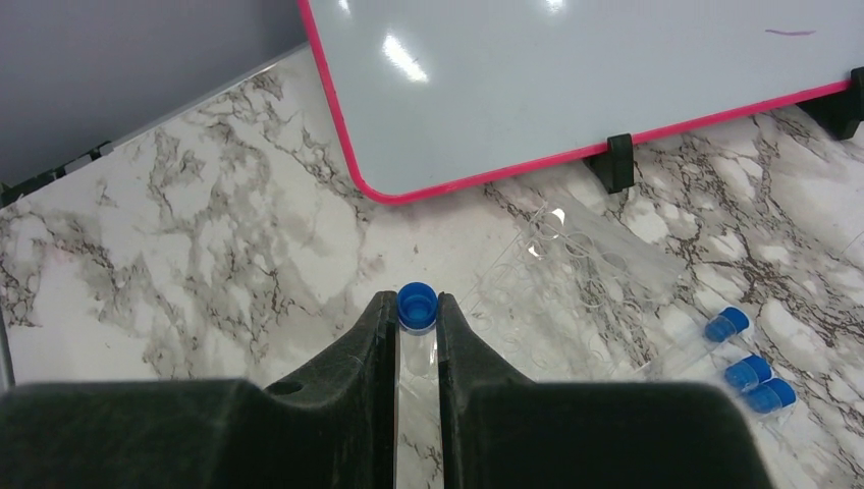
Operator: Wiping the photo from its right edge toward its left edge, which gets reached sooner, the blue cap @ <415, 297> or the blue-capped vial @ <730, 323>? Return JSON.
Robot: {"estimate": "the blue-capped vial"}
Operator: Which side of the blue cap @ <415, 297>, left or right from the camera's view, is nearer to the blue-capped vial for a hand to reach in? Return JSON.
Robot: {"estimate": "right"}
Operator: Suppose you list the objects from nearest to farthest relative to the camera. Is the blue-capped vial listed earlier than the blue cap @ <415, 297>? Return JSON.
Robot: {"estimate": "no"}
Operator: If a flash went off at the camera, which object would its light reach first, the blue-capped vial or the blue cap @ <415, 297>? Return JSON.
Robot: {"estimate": "the blue cap"}
